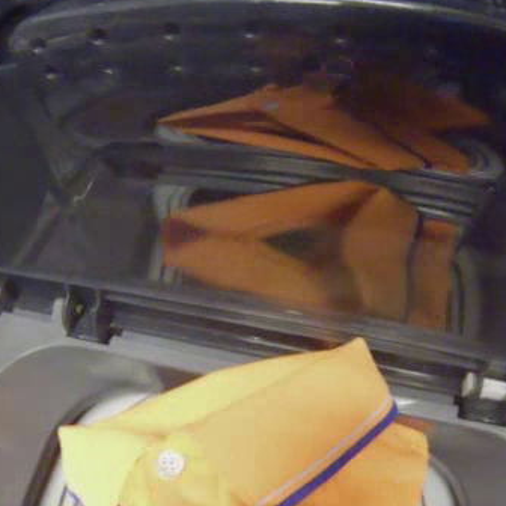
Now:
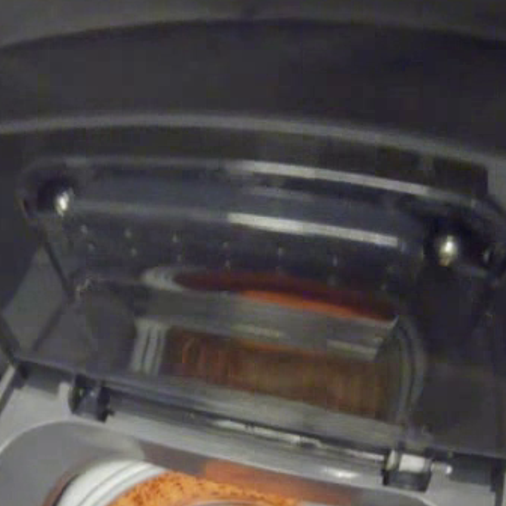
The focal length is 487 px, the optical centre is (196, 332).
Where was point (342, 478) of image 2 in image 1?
[410, 408]
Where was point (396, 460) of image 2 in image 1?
[475, 384]
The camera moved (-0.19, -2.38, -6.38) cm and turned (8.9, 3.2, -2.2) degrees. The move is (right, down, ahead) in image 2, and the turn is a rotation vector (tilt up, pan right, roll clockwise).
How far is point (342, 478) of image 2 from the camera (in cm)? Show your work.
In image 1: (410, 408)
Lens distortion: too large to triangulate
Estimated depth ≈ 28.8 cm
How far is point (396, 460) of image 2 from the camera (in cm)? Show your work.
In image 1: (475, 384)
Lens distortion: too large to triangulate
Estimated depth ≈ 27.8 cm
